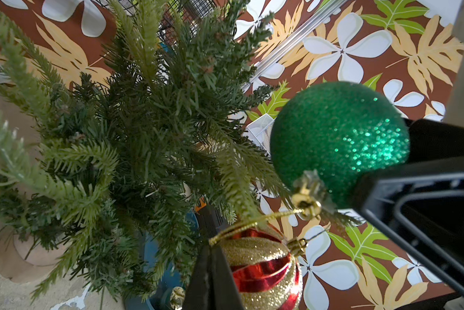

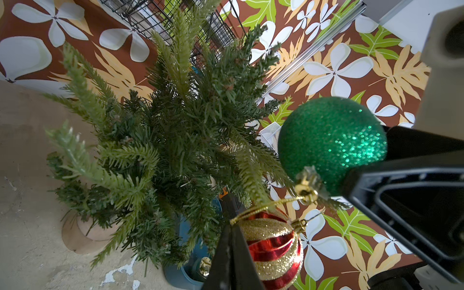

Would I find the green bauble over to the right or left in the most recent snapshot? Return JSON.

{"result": "right"}

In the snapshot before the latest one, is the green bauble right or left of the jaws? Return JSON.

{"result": "right"}

